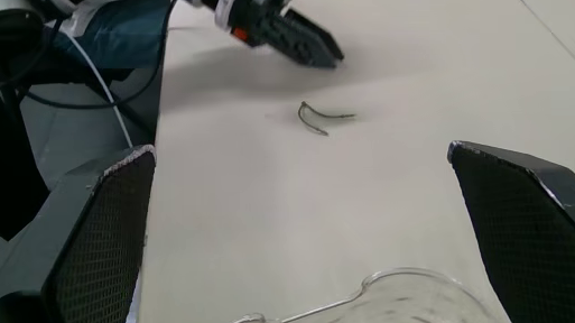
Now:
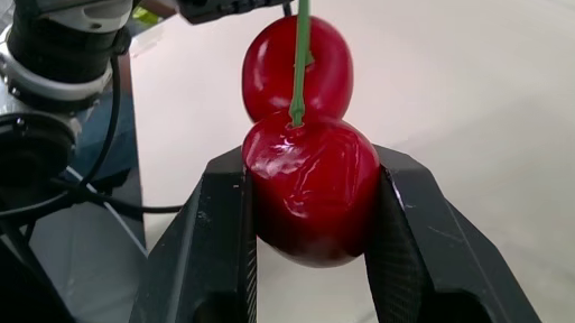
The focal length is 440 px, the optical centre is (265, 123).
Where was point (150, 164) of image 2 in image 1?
[168, 86]
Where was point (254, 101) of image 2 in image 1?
moved
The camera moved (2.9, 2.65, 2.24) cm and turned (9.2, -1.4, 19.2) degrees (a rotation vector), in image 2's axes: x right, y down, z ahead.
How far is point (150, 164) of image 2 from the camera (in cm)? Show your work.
Match in image 1: (168, 86)
Lens distortion: small
Without the rotation = (168, 86) rotated by (-9.2, 1.4, -19.2) degrees = (184, 188)
Parallax in x = 184 - 150 = 34 px
Pixels from centre = 184 - 265 = -81 px
Depth = (focal length * move right - pixels from centre * move ahead) / parallax = (440 * 2.9 - (-81) * 2.24) / 34 = (1276 - (-181.44)) / 34 = 1457.44 / 34 = 42.9 cm
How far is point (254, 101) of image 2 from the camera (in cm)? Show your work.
Match in image 1: it moved, so can't triangulate
Depth by eye ~ 10.5 cm
